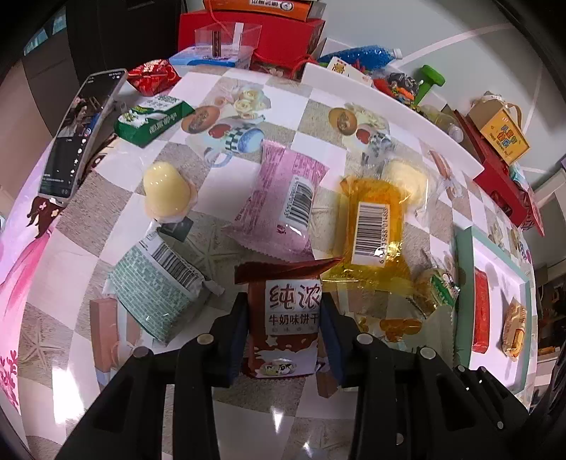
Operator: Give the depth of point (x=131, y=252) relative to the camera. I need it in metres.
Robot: about 0.117 m
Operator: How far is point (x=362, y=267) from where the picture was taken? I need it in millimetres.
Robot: about 142 mm
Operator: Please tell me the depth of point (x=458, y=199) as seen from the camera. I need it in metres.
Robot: about 0.253 m
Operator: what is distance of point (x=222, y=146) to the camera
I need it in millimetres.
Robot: about 194 mm
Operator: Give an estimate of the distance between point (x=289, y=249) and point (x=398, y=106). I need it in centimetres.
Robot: about 31.9 cm
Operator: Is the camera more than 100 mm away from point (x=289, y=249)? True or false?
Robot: true
